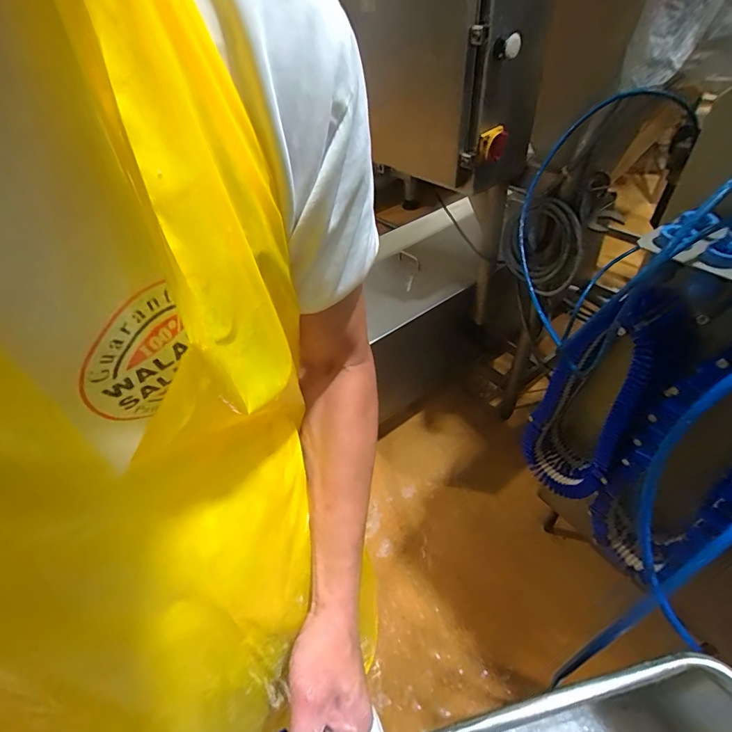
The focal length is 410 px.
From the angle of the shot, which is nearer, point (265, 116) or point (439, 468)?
point (265, 116)

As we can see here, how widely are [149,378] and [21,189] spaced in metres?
0.086

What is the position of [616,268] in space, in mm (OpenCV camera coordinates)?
(1486, -577, 2424)

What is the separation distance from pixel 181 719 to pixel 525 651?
1.035 m

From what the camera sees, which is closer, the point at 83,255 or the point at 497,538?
the point at 83,255

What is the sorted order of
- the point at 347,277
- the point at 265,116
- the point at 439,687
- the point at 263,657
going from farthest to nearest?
the point at 439,687
the point at 263,657
the point at 347,277
the point at 265,116

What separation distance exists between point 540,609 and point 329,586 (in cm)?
99.8

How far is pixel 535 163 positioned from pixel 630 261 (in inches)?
65.41

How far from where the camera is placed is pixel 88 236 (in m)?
0.139

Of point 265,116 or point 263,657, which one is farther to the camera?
point 263,657

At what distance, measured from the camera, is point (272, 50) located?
0.172 metres

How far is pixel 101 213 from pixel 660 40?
2.942 ft

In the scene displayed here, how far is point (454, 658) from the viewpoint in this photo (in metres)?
1.070

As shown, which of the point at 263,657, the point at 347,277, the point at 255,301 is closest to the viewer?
the point at 255,301

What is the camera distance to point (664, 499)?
817 mm

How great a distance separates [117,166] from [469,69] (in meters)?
0.877

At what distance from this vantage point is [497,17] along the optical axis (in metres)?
0.754

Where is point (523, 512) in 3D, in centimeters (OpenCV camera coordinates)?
(50.5, 46.9, 130.7)

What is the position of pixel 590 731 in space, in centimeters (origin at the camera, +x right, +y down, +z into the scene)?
(36.2, 59.0, 65.8)

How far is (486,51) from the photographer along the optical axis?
0.770 metres

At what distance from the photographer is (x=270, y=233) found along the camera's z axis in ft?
0.691

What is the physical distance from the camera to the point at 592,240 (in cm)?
170.9

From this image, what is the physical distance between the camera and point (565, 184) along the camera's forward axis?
97.1 cm
